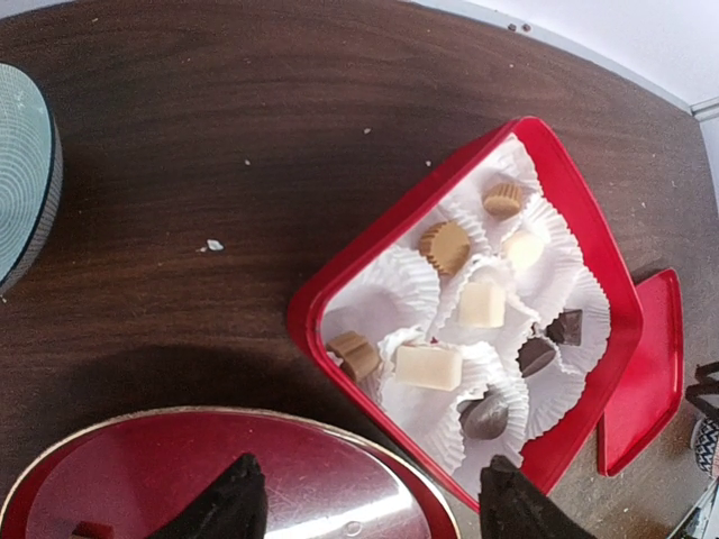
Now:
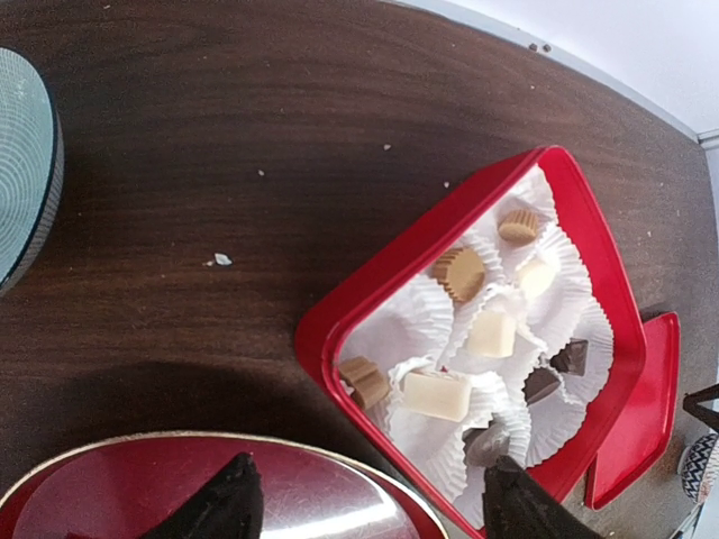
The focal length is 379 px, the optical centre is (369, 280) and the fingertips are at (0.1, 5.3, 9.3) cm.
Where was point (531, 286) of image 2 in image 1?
[519, 257]
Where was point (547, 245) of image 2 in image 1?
[535, 217]
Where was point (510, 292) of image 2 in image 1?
[497, 263]
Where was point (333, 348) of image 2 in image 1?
[315, 316]
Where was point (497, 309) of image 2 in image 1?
[484, 280]
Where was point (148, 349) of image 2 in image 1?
[149, 334]
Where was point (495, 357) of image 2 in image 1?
[485, 327]
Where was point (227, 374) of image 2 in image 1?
[224, 354]
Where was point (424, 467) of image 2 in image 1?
[422, 441]
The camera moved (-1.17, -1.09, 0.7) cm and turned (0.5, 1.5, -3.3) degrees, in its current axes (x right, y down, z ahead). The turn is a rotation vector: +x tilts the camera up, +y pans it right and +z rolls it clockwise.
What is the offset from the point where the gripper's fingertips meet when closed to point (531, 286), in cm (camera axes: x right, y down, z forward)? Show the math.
Same point in image 1: (519, 257)
Lens distortion: too large to triangulate
Depth ≈ 22.3 cm
Right of the camera ≈ 10.2 cm
Down from the camera ≈ 0.4 cm
Offset = (right, down, depth) − fingertips = (10.2, 0.4, 22.3) − (0.1, 5.3, 9.3) = (10.1, -4.9, 13.0) cm
Between the fingers? no
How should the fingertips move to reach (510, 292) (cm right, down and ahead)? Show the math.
Same point in image 1: (497, 263)
Lens distortion: too large to triangulate
Depth ≈ 21.1 cm
Right of the camera ≈ 8.3 cm
Down from the camera ≈ 0.7 cm
Offset = (right, down, depth) − fingertips = (8.3, 0.7, 21.1) − (0.1, 5.3, 9.3) = (8.2, -4.6, 11.8) cm
Between the fingers? no
